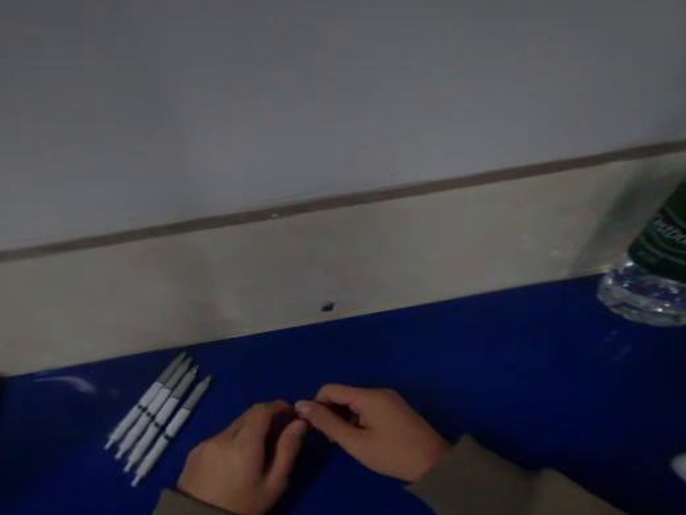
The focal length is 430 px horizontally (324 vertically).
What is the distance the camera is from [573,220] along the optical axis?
508 mm

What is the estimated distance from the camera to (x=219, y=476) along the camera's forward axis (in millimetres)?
258

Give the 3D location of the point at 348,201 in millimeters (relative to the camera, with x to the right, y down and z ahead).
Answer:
(2, -62, 395)

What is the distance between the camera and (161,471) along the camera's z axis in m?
0.317

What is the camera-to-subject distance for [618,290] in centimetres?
48.9

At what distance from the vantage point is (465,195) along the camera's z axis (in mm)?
436

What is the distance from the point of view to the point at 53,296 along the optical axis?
38.1 cm

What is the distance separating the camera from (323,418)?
0.306m

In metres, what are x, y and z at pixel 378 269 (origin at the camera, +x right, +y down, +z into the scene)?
(0.036, 0.020, 0.470)

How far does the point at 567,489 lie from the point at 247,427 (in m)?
0.215

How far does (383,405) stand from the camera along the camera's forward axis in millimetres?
312

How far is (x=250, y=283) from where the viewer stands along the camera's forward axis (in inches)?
17.00

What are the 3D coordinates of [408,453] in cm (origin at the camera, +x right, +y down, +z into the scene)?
(4.6, 18.1, 28.2)

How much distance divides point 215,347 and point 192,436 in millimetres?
137
